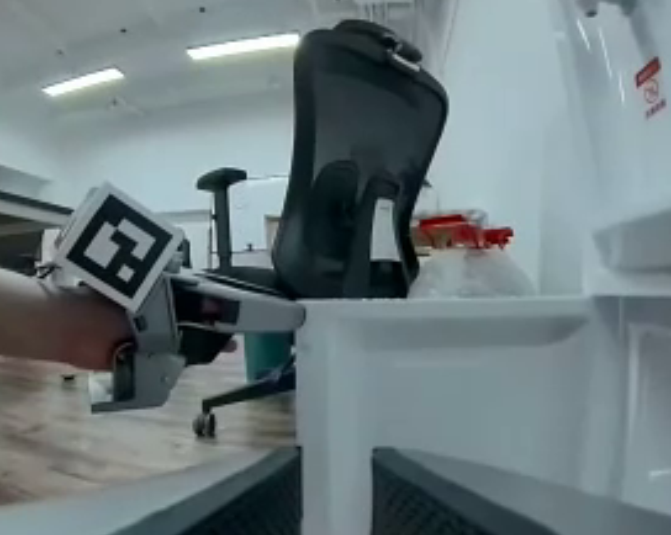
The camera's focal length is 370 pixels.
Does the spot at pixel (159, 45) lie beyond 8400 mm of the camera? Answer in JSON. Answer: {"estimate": false}
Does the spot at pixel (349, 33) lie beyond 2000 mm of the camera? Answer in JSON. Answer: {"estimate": false}
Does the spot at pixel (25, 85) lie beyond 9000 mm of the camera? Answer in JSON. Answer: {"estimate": false}
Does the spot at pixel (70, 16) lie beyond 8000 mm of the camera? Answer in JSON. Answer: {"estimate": false}
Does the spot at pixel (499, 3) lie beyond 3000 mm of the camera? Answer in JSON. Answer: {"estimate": false}
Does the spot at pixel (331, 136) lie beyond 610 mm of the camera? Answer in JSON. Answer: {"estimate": true}
